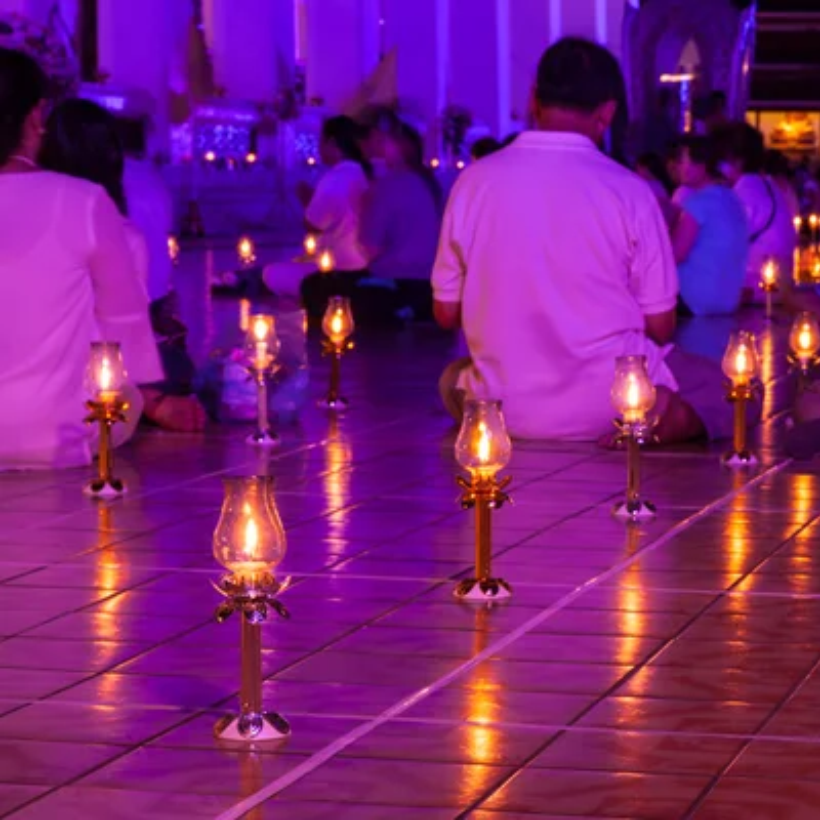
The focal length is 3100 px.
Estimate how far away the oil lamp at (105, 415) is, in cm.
794.0
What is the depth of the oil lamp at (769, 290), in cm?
1636.6
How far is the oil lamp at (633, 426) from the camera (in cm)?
740.5
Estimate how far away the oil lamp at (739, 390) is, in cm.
864.5
